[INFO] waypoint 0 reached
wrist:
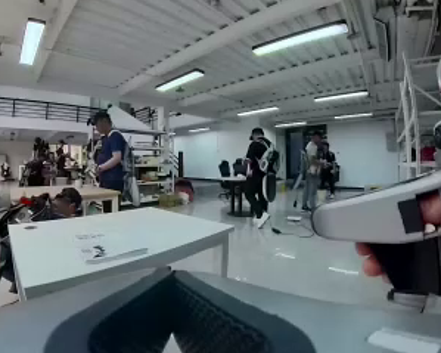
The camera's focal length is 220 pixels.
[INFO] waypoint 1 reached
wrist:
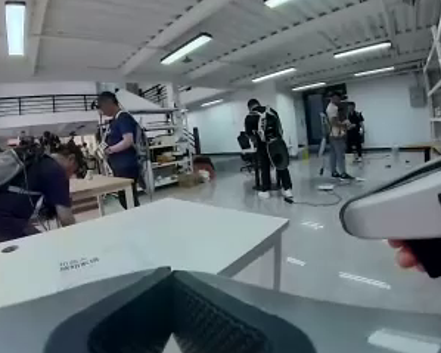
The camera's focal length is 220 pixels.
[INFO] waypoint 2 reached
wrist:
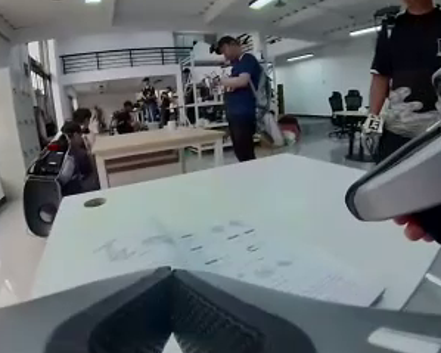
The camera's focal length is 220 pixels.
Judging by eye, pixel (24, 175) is 229 cm from the camera.
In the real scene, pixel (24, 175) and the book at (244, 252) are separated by 333 cm, point to point.
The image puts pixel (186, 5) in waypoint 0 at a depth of 218 cm.
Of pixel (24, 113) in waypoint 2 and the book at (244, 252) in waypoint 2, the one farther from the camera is pixel (24, 113) in waypoint 2.
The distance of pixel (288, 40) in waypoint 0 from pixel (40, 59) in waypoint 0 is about 365 cm.
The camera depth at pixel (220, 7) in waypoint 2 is 353 cm.
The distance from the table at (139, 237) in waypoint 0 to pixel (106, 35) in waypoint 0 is 312 cm.
